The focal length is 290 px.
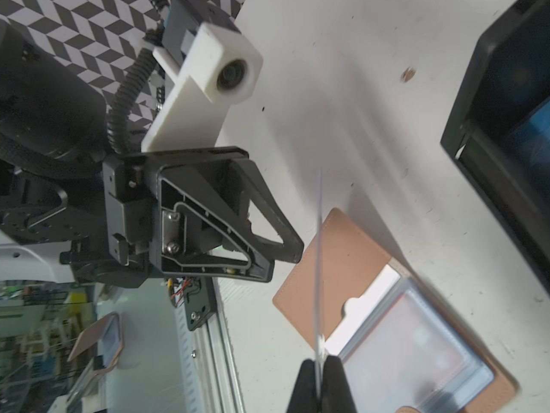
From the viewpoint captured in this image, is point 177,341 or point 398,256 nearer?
point 398,256

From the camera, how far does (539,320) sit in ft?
0.463

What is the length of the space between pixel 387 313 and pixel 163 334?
387 mm

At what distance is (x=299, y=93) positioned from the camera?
1.010ft

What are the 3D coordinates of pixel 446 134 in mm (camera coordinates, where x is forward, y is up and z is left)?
(158, 39, -99)

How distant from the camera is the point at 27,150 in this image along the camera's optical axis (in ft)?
0.632

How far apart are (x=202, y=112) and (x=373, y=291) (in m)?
0.167

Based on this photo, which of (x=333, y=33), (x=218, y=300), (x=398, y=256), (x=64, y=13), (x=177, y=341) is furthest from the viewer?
(x=64, y=13)

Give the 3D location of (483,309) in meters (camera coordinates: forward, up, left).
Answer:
(0.160, -0.057, -0.124)

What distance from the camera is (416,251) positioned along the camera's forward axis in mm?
193

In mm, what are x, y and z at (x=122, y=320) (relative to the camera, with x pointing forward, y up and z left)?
(610, -217, 308)

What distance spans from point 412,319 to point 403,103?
149 mm

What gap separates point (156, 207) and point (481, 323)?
20.7 cm

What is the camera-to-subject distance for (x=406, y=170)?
207mm

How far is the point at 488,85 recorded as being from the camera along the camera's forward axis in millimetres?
126

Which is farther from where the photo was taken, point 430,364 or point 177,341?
point 177,341

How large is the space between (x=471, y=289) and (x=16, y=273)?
0.403 metres

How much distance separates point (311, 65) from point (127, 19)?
38.0 cm

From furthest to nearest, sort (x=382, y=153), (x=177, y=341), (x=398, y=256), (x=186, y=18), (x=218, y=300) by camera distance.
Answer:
(x=177, y=341)
(x=218, y=300)
(x=382, y=153)
(x=398, y=256)
(x=186, y=18)

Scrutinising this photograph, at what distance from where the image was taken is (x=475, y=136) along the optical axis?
0.446 feet

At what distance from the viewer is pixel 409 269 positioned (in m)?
0.195

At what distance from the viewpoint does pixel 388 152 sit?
221 millimetres

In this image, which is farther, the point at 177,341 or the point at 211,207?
the point at 177,341
